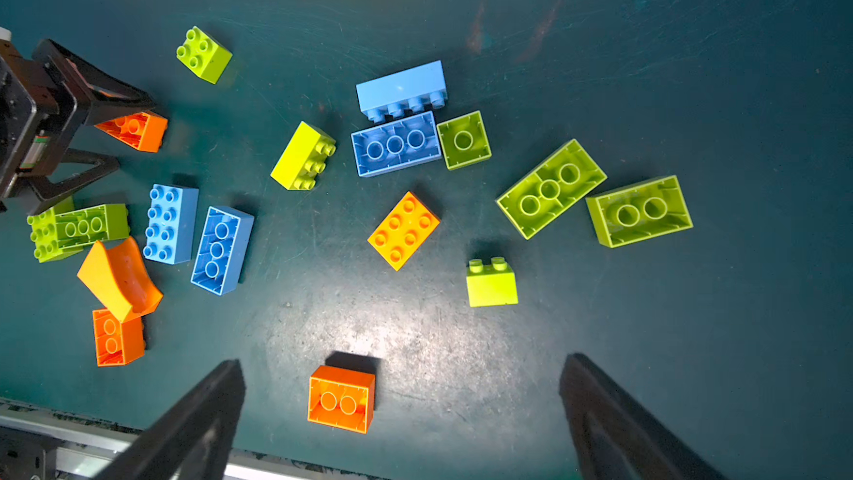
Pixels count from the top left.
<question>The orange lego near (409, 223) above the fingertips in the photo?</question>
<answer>yes</answer>
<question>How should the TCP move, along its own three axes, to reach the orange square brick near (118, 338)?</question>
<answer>24.5 cm to the left; 16.0 cm down; 15.1 cm forward</answer>
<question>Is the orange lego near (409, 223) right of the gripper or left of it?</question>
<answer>right</answer>
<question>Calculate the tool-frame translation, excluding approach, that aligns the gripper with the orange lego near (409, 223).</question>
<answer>1.7 cm to the right; 4.2 cm down</answer>
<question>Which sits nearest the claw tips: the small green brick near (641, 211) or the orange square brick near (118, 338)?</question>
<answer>the small green brick</answer>
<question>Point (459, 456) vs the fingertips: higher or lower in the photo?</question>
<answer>lower</answer>
